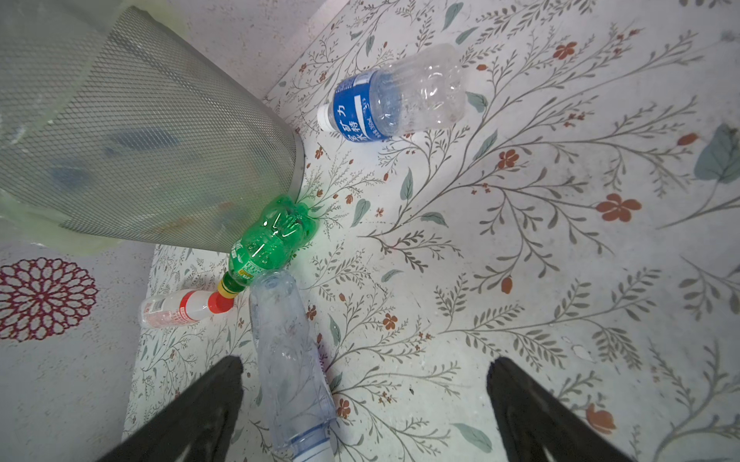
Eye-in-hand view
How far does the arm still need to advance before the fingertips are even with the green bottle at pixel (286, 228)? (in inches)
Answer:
8.0 inches along the approach axis.
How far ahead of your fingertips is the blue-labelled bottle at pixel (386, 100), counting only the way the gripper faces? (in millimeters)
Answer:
Around 201 millimeters forward.
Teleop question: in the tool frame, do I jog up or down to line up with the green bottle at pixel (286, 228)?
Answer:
It's down.
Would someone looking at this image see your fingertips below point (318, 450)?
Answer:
No.
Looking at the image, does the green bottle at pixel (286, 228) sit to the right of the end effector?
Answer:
No.
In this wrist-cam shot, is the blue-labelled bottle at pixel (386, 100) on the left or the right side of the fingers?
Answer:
Confirmed: right.
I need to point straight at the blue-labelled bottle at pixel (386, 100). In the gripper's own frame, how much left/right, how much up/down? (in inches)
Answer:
Shift 0.6 inches right and 3.1 inches up.
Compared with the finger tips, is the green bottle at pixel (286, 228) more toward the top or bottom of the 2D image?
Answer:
The green bottle at pixel (286, 228) is nearer the top of the 2D image than the finger tips.
